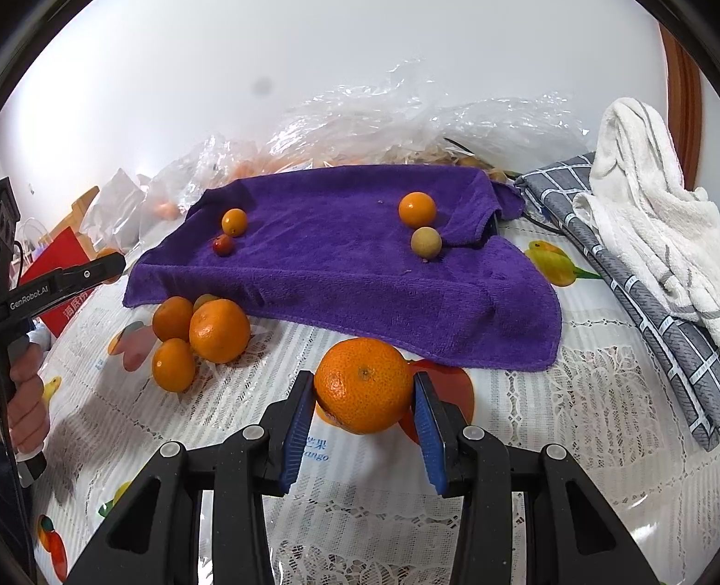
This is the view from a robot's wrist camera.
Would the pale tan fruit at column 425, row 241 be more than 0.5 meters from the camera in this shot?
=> no
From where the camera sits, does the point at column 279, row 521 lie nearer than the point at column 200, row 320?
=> yes
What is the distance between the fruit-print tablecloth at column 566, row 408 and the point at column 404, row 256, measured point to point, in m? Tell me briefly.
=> Somewhere around 0.158 meters.
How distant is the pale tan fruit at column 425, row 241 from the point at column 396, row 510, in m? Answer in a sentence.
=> It's about 0.172 meters.
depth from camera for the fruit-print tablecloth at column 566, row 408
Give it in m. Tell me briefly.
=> Somewhere near 0.112 meters.
